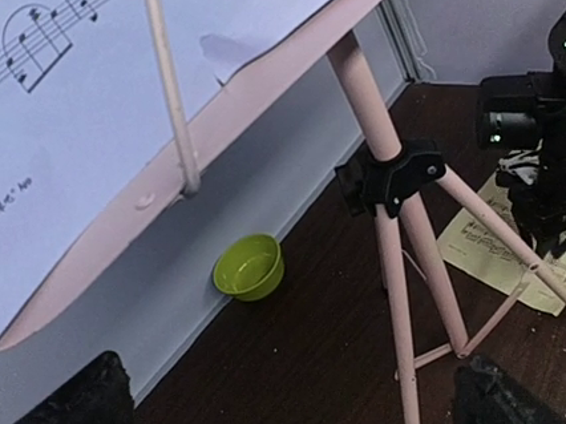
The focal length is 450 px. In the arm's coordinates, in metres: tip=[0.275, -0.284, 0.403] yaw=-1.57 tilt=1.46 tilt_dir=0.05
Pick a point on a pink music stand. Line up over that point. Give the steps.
Pink music stand: at (359, 105)
Going straight down, the gripper lands: below the image
Offset right in the image ≈ 0.027 m
Offset up in the image ≈ 0.177 m
Image right, in the arm's axes = (cos(yaw), sin(yaw)) = (cos(-1.57), sin(-1.57)) = (0.001, -1.000)
Image up, in the arm's axes = (-sin(yaw), cos(yaw)) = (1.000, 0.001)
Move = offset right × image right + offset up × image up = 0.027 × (0.001, -1.000) + 0.177 × (1.000, 0.001) = (0.177, -0.027) m
New position = tip + move = (0.275, -0.284) + (0.177, -0.027) = (0.452, -0.311) m
Length of the move = √(0.177² + (-0.027)²) = 0.179 m
Lined up before the move (within 0.02 m)? 0.179 ≥ 0.02, so no
